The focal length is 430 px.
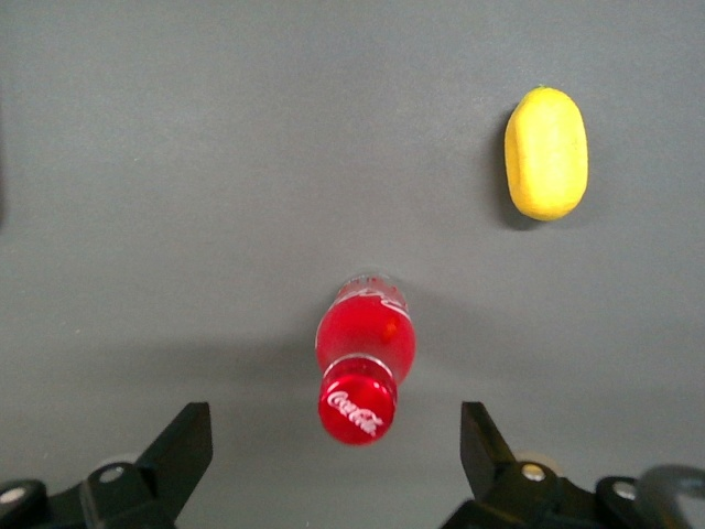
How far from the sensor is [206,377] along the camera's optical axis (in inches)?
13.25

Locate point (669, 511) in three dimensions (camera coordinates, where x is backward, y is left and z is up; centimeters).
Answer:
(-8.3, -6.1, -4.8)

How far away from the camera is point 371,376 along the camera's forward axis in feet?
0.54

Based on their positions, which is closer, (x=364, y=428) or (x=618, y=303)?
(x=364, y=428)

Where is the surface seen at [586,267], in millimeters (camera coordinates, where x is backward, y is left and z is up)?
(-322, -175, -2)

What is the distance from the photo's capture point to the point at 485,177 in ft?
1.04

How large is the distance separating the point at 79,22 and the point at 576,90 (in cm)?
37.2

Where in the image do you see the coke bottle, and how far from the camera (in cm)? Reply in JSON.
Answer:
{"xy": [364, 364], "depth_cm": 17.1}

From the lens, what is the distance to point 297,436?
0.34 meters

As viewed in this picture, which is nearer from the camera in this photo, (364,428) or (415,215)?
(364,428)

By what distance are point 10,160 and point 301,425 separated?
0.31 metres

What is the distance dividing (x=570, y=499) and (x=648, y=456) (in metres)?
0.32

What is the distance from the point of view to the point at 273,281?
0.33m

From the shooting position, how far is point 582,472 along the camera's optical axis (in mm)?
337

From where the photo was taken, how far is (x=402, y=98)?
314 millimetres

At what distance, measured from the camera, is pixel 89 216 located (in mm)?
327

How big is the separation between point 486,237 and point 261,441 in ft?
0.79
